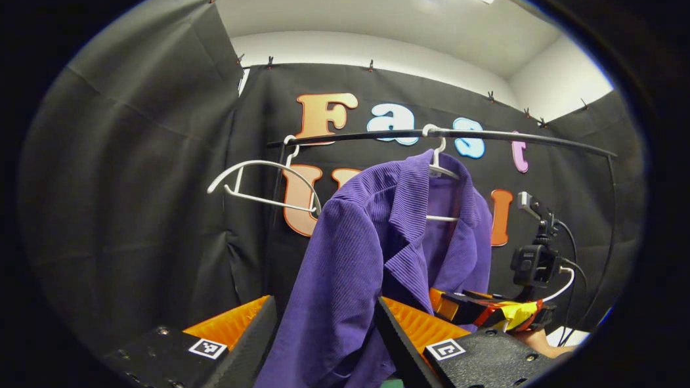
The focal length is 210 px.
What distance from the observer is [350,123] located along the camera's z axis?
79.9 cm

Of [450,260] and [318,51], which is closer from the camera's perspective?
[450,260]

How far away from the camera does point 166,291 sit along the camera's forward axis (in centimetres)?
37.4

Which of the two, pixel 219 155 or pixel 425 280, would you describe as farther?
pixel 219 155

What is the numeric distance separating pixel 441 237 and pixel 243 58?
142.3 cm

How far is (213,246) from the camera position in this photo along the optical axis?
66.7cm

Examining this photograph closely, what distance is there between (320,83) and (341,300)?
0.948 meters

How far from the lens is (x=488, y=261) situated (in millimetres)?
323

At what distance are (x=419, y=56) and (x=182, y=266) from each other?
1689mm

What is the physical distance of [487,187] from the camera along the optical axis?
77.5 centimetres

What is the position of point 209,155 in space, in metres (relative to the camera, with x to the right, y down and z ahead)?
(-0.510, -0.172, 0.663)

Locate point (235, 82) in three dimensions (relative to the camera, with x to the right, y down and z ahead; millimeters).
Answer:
(-520, -630, 787)

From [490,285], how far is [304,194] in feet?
3.207

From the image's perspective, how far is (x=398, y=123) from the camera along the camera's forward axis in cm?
79.5

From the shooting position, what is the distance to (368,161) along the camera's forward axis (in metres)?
0.768

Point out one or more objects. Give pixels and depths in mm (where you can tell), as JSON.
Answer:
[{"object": "empty white hanger", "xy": [258, 181]}, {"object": "white plastic hanger", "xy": [438, 169]}, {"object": "purple corduroy jacket", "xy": [369, 270], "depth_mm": 225}, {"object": "black metal rail", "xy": [501, 136], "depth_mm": 293}]

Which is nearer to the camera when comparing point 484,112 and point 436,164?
point 436,164

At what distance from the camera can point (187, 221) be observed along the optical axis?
1.766 feet
